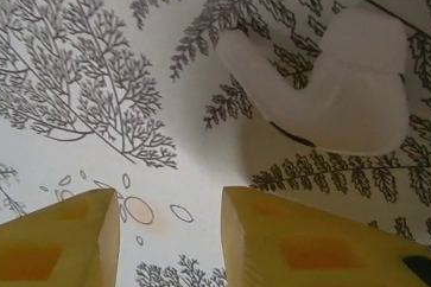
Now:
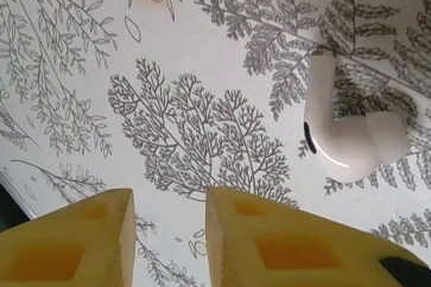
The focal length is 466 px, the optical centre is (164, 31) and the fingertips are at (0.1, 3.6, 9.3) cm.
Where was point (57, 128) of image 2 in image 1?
out of view
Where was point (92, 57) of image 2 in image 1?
out of view
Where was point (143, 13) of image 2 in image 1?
out of view
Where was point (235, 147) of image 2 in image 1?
[95, 69]
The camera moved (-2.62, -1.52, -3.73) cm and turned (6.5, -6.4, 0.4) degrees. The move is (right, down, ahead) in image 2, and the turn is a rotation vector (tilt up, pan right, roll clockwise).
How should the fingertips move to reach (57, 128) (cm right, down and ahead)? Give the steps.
Match in image 1: out of view, so can't triangulate
Depth ≈ 19.8 cm
Right of the camera = (x - centre x) * depth / focal length = (57 - 164) * 19.8 / 466 = -4.5 cm
Down from the camera = (y - centre y) * depth / focal length = (128 - 31) * 19.8 / 466 = 4.1 cm
From the fingertips = (right, down, depth) - fingertips = (-4.5, 4.1, 19.8) - (0.1, 3.6, 9.3) = (-4.6, 0.5, 10.5) cm
Between the fingers? no
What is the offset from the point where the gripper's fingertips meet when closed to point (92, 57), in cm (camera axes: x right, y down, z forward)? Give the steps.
Match in image 1: out of view, so can't triangulate
Depth ≈ 17.0 cm
Right of the camera = (x - centre x) * depth / focal length = (92 - 164) * 17.0 / 466 = -2.6 cm
Down from the camera = (y - centre y) * depth / focal length = (57 - 31) * 17.0 / 466 = 0.9 cm
From the fingertips = (right, down, depth) - fingertips = (-2.6, 0.9, 17.0) - (0.1, 3.6, 9.3) = (-2.7, -2.7, 7.7) cm
Between the fingers? no
